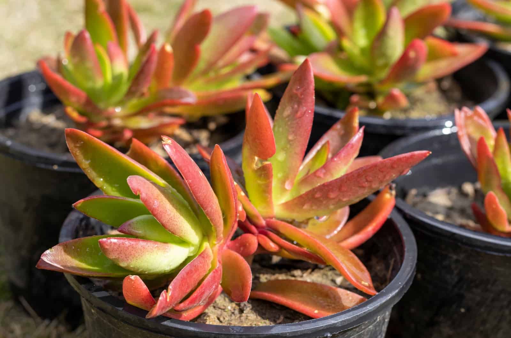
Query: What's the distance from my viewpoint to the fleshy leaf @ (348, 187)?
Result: About 380 millimetres
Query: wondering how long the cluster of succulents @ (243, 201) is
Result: About 164 millimetres
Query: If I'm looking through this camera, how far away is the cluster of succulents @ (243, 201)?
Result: About 385 millimetres
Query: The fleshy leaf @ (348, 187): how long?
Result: About 68 millimetres
